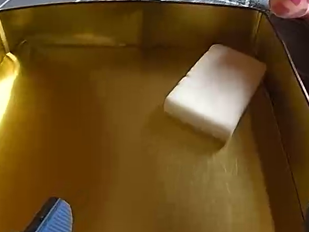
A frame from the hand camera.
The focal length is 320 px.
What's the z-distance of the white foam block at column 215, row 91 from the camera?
~254 mm
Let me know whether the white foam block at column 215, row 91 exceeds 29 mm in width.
Yes
